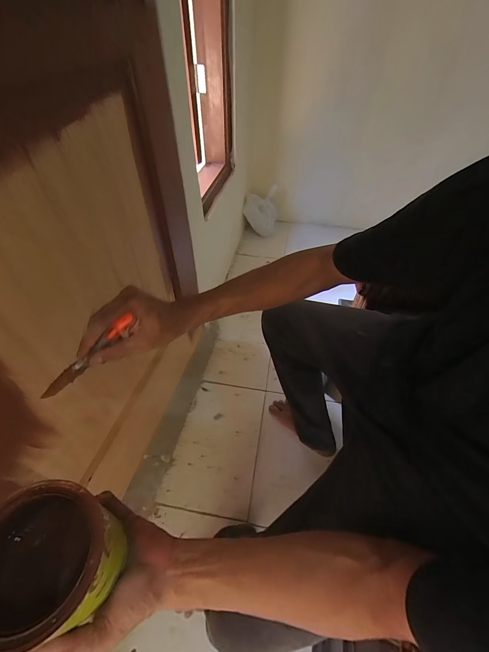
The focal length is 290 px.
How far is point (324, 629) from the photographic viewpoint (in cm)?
27.8

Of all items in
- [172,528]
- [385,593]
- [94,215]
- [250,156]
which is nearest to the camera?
[385,593]

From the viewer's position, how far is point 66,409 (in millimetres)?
482

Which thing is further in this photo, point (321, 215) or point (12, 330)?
point (321, 215)

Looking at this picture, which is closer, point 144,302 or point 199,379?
point 144,302

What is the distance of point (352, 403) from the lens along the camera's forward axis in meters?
0.480

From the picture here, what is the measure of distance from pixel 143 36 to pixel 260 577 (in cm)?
75.1

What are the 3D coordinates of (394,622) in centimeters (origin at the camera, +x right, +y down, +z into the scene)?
(13.8, 27.2, 26.2)

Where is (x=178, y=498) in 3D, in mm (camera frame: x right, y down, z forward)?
(-179, 469, 777)

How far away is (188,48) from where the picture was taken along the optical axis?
0.832 meters

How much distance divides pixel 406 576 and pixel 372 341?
347 mm

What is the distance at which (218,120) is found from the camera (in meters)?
1.050

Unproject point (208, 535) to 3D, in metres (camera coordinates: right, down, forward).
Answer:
(-0.090, 0.530, 0.725)

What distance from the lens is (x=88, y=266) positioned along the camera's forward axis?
46.1 cm

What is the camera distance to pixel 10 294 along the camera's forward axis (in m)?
0.347

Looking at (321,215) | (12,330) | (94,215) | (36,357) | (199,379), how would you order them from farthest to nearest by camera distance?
(321,215) > (199,379) > (94,215) > (36,357) > (12,330)

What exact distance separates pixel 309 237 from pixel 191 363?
1061mm

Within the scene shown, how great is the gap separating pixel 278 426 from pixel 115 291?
0.644 m

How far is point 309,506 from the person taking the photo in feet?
1.388

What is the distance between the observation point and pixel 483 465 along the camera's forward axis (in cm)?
26.4

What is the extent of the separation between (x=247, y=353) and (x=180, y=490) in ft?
1.632

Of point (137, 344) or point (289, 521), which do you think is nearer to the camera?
point (137, 344)

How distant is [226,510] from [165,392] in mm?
356
